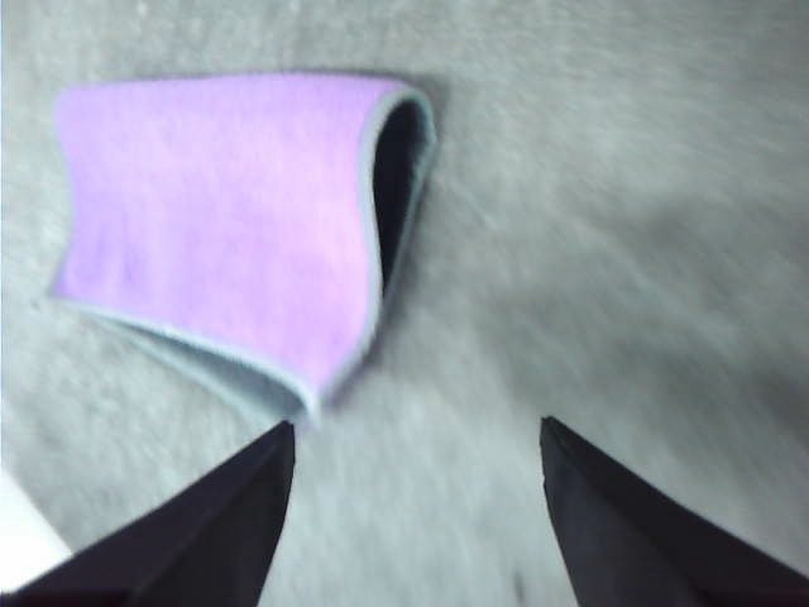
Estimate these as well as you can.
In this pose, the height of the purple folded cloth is 0.03 meters.
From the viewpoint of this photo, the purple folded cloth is 0.23 meters away.
